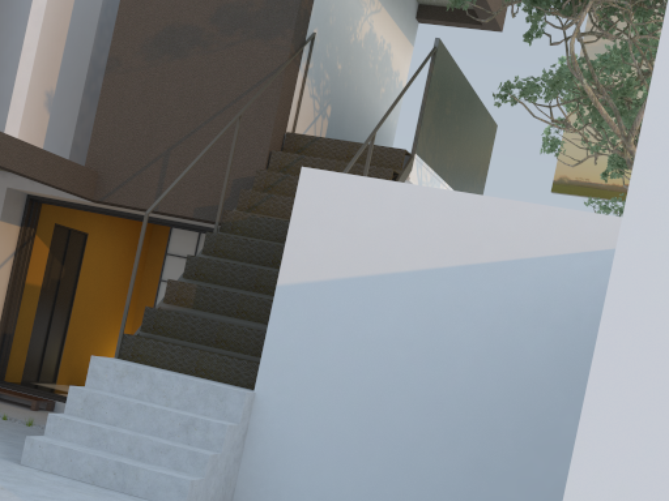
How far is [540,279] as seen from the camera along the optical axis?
7.06 meters

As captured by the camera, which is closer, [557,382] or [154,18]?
[557,382]

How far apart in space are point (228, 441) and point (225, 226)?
99.1 inches

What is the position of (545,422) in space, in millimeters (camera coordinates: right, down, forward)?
(1268, 1035, 6930)

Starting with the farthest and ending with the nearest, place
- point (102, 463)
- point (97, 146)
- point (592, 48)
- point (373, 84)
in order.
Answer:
point (592, 48), point (373, 84), point (97, 146), point (102, 463)

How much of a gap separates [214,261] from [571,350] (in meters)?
2.98

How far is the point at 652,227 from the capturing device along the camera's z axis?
298 centimetres

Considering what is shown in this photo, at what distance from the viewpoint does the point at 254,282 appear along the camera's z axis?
861 centimetres

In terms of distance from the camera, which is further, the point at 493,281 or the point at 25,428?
the point at 25,428

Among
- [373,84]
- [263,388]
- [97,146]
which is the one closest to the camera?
[263,388]

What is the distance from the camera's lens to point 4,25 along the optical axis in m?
12.4

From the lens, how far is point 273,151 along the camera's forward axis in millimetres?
10037

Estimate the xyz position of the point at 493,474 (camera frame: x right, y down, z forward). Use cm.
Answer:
(96, 136, 697)

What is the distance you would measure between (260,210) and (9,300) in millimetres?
3380

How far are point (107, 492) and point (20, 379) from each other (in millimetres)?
5466

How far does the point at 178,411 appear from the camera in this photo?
7301 mm

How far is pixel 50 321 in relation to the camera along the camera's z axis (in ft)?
40.3

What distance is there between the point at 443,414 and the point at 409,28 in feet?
23.5

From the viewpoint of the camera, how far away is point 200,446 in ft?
23.5

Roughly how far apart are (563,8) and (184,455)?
15.6 feet

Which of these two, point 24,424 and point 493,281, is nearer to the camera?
point 493,281

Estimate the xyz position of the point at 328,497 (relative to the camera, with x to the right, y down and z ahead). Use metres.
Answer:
(-0.04, 1.57, 7.25)

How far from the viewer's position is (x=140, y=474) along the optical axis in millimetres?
6833
